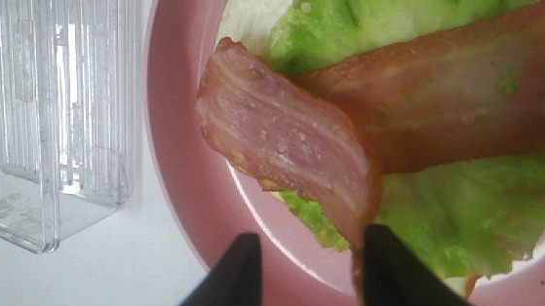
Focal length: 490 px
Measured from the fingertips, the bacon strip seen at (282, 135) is 0.072 meters away.
